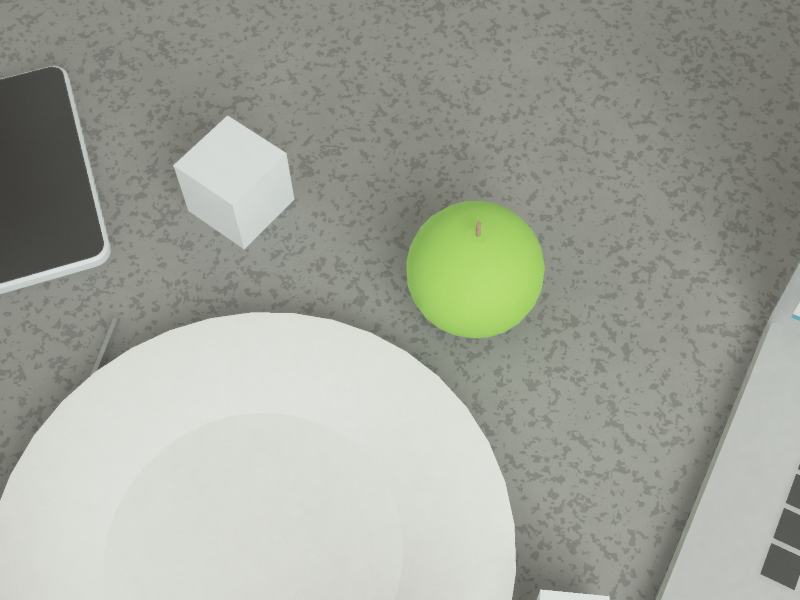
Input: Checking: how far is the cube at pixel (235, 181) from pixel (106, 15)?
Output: 19.7 centimetres
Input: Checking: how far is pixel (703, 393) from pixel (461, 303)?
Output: 13.7 centimetres
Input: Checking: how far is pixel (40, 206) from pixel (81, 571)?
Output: 21.3 centimetres
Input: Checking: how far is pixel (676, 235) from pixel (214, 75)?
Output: 29.4 centimetres
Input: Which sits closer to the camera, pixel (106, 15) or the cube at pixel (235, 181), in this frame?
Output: the cube at pixel (235, 181)
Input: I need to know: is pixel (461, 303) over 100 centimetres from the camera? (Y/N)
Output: N
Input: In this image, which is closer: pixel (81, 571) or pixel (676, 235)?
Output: pixel (81, 571)
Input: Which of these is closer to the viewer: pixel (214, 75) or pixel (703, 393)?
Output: pixel (703, 393)
